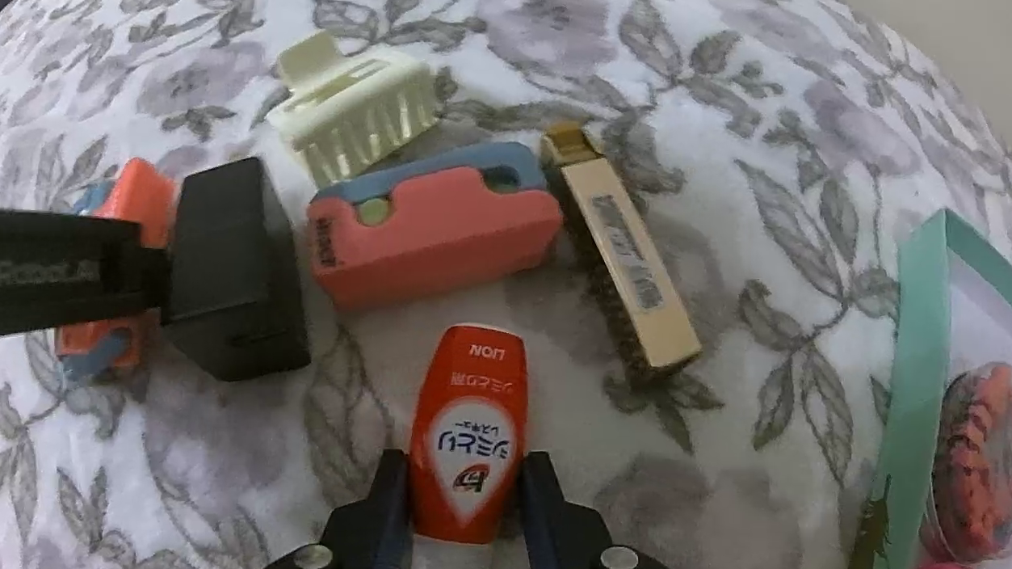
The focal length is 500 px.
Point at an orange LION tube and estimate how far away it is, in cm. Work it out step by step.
Pixel: (471, 415)
Opposite edges: (410, 472), (512, 484)
Apparent size = sqrt((512 - 410)^2 + (484 - 472)^2) = 103 px
True size: about 2.4 cm
Depth = focal length * true size / apparent size = 500 * 2.4 / 103 = 11.7 cm
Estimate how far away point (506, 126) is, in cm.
16.5
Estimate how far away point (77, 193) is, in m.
0.173
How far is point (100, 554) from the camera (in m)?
0.122
